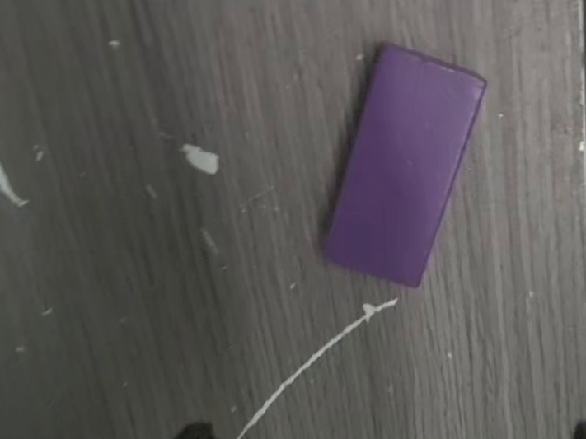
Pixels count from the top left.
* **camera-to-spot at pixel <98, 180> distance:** 18 centimeters
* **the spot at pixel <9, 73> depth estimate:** 17 centimeters
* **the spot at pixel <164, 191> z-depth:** 18 centimeters
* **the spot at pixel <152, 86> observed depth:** 17 centimeters
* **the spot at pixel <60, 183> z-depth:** 18 centimeters
